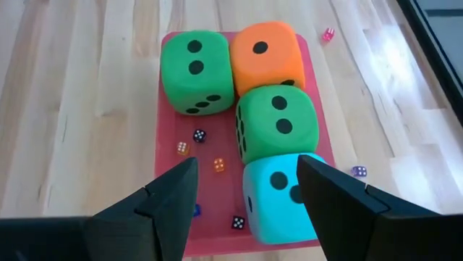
Input: In the approach direction, what's the distance between the fingertips and the teal die at (278, 196)? (Unit: cm) Tell me briefly.
Output: Approximately 8.4 cm.
Input: what's the side-to-side gap from the fingers to the teal die at (278, 196)
(Unit: cm) Tell me briefly.
Output: 3.4 cm right or so.
Input: How much do I need to move up or down, in my own frame, to center the gripper on the teal die at (278, 196)? (Unit: cm) Answer in a sentence.
Output: Offset is 7.6 cm down.
